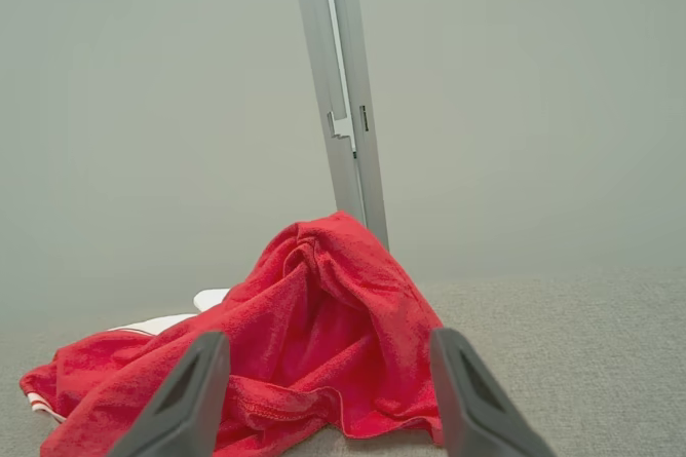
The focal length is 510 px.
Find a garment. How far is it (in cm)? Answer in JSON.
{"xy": [291, 369], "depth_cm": 29.2}
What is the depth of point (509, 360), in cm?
33.9
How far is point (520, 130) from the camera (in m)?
0.682
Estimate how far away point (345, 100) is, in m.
0.708
